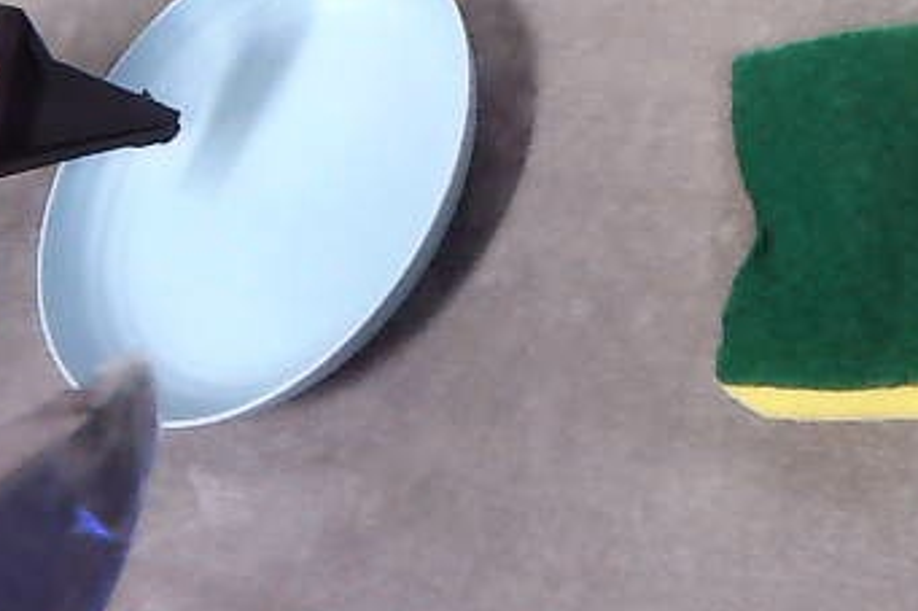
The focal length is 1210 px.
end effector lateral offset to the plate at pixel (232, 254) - 13.1 centimetres left.
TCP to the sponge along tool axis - 15.3 centimetres.
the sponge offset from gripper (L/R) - 6.9 centimetres right.
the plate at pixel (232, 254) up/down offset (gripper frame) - 12.6 centimetres down.
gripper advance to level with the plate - 30.2 centimetres.
